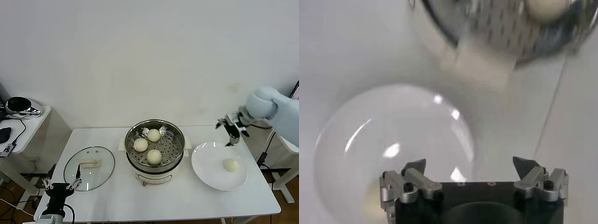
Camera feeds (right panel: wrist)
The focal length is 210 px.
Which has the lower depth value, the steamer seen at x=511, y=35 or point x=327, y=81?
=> the steamer seen at x=511, y=35
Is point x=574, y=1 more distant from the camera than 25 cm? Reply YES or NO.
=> YES
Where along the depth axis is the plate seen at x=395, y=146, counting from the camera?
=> ~44.8 cm
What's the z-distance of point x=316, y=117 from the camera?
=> ~40.9 cm
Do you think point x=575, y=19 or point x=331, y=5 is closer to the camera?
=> point x=575, y=19
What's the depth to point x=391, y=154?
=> ~44.7 cm
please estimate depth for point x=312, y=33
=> ~39.7 cm
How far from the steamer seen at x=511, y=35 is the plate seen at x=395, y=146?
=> ~30.8 cm
